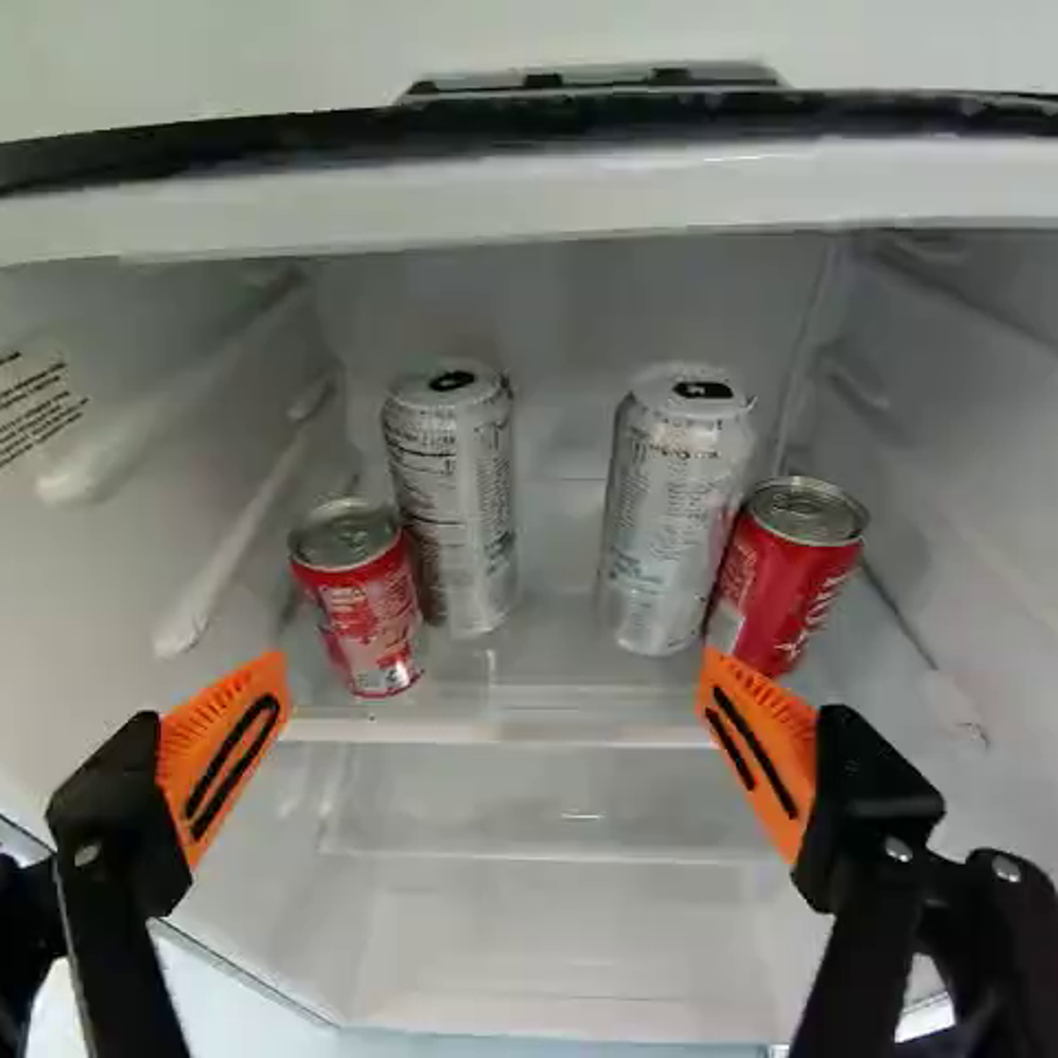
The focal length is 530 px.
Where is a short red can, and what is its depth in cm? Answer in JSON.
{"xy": [358, 602], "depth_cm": 25.4}
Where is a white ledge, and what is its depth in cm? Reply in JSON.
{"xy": [538, 186], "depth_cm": 12.9}
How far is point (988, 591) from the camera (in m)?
0.26
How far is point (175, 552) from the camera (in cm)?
24.4
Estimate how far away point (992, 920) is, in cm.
9.2
